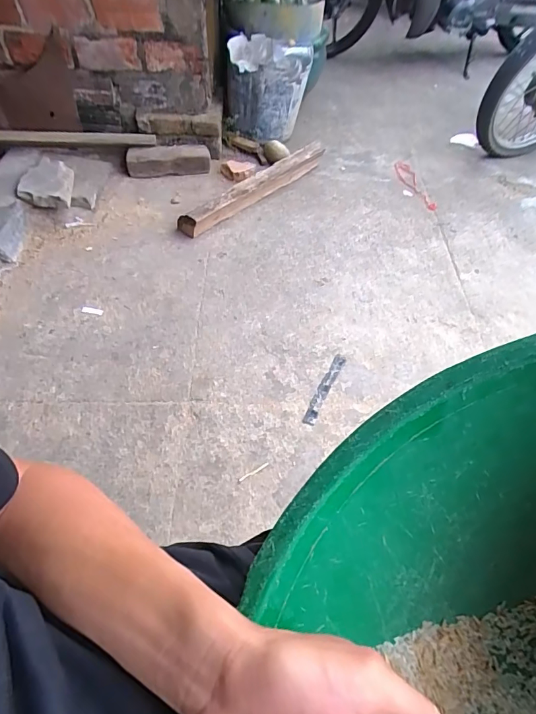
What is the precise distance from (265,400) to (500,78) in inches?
52.98

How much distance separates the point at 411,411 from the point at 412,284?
106.6 centimetres

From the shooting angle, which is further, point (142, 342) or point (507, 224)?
point (507, 224)

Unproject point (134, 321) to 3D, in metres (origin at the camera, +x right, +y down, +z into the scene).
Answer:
(-0.351, -0.093, 1.130)

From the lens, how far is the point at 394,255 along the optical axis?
4.407 feet

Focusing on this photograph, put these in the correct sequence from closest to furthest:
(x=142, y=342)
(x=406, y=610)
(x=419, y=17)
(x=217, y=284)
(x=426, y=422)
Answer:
(x=426, y=422), (x=406, y=610), (x=142, y=342), (x=217, y=284), (x=419, y=17)

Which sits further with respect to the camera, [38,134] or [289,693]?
[38,134]

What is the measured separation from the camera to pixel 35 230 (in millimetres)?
1297

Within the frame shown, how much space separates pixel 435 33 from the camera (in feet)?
6.79

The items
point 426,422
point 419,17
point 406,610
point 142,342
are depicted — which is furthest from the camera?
point 419,17

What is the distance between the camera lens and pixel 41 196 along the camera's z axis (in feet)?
4.16

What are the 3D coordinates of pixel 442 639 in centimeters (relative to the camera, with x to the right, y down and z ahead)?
(13.0, 21.1, 32.0)

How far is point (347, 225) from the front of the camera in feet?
4.66

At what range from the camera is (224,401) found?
995 mm

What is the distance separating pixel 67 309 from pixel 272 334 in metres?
0.55

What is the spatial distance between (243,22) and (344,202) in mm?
780

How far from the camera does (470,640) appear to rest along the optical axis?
32.6cm

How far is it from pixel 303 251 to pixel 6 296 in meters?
0.84

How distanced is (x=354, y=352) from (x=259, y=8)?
1412 mm

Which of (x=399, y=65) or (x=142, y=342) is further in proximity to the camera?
(x=399, y=65)

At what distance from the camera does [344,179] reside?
1.58 metres

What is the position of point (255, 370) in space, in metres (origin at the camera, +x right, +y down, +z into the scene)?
(-0.031, 0.033, 1.047)

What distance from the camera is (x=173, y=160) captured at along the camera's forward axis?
1.50 meters
